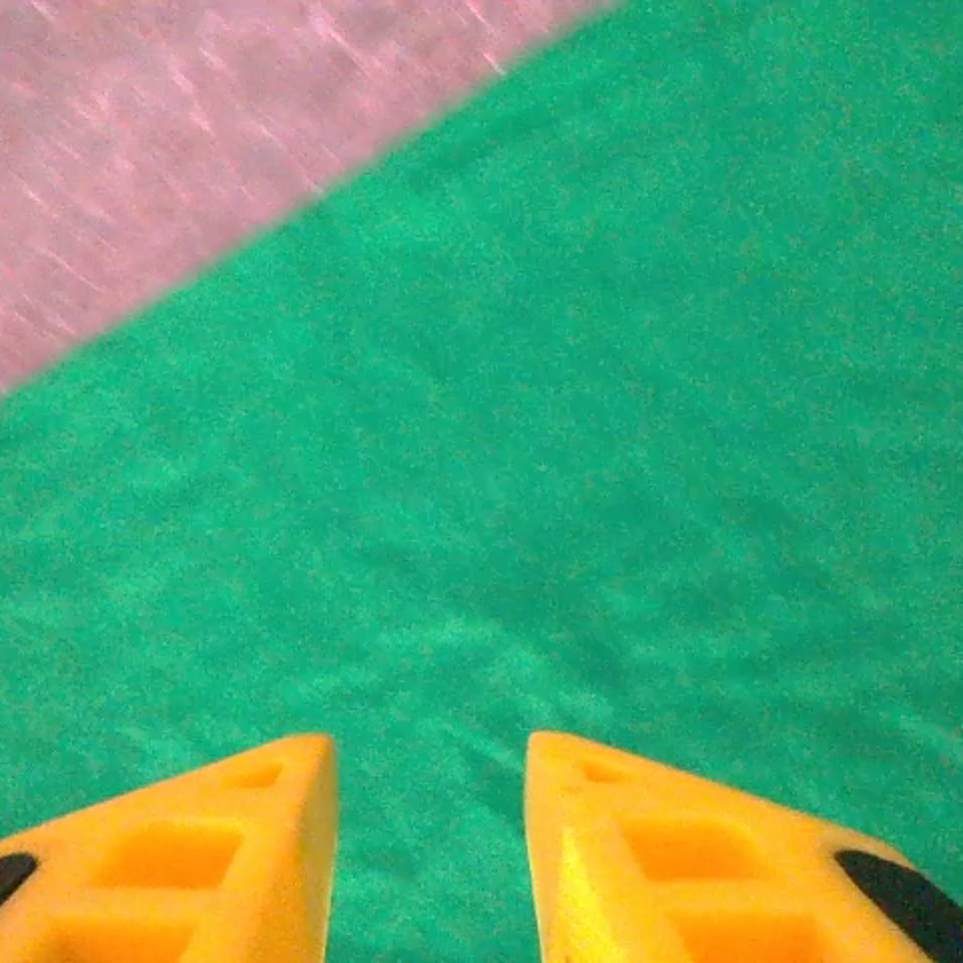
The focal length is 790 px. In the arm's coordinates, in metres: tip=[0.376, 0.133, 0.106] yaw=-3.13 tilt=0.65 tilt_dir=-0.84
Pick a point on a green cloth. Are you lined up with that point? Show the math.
Green cloth: at (630, 420)
Going straight down, the gripper lands at: (614, 636)
Offset right in the image ≈ 0.004 m
Offset up in the image ≈ 0.048 m
Image right, in the arm's axes = (cos(yaw), sin(yaw)) = (cos(-3.13), sin(-3.13)) = (-1.000, -0.012)
Image up, in the arm's axes = (-sin(yaw), cos(yaw)) = (0.012, -1.000)
Move = offset right × image right + offset up × image up = 0.004 × (-1.000, -0.012) + 0.048 × (0.012, -1.000) = (-0.003, -0.048) m
New position = tip + move = (0.376, 0.133) + (-0.003, -0.048) = (0.373, 0.085) m
Distance to move = √((-0.003)² + (-0.048)²) = 0.048 m
Lined up (within 0.02 m)? 0.048 ≥ 0.02, so no
